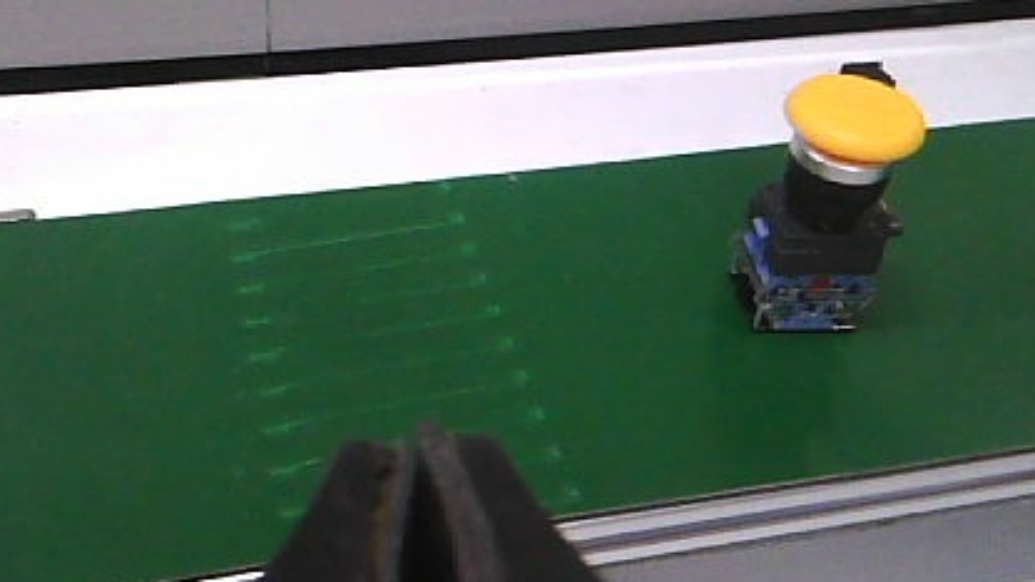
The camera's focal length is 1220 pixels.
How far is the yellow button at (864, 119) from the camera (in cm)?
31.6
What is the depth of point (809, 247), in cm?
35.5
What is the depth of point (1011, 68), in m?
0.624
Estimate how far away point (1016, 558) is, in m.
0.396
